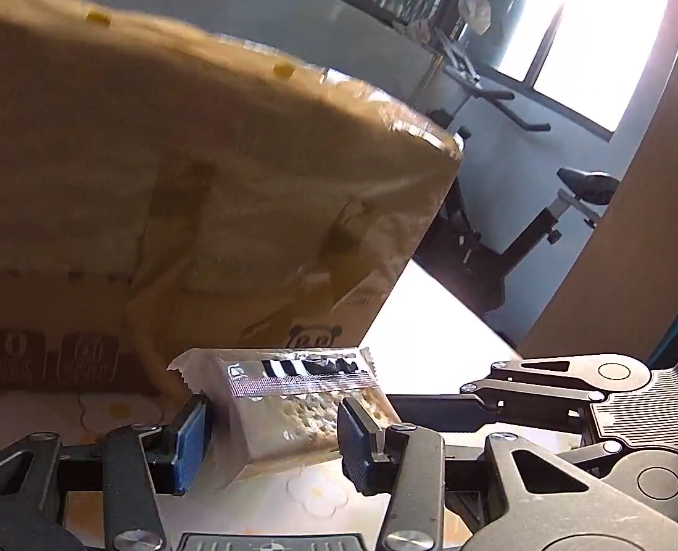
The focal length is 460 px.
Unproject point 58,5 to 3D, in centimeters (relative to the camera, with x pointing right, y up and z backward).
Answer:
(-10.3, 10.8, -13.3)

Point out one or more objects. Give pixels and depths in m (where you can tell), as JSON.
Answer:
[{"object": "exercise bike", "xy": [548, 224], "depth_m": 1.426}, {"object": "clear-wrapped cracker packet", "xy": [290, 408]}, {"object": "taped brown cardboard box", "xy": [184, 249], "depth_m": 0.223}]

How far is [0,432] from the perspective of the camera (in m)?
0.194

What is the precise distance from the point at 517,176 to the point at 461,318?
1.314 metres

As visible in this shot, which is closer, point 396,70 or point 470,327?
point 470,327

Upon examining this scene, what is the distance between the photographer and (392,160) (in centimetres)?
26.1

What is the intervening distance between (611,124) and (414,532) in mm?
2016

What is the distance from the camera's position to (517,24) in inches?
73.75

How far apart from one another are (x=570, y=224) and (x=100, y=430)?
5.161 feet

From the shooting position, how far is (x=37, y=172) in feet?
0.540

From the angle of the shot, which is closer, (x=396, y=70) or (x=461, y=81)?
(x=461, y=81)

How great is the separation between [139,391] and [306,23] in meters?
1.612

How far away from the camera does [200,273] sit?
9.25 inches

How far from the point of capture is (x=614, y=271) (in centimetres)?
101.3

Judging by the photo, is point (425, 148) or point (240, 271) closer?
point (240, 271)

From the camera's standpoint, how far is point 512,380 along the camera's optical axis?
0.758ft

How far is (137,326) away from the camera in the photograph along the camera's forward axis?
0.226m

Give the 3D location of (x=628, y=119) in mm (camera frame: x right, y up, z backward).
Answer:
(1142, 606, -1469)
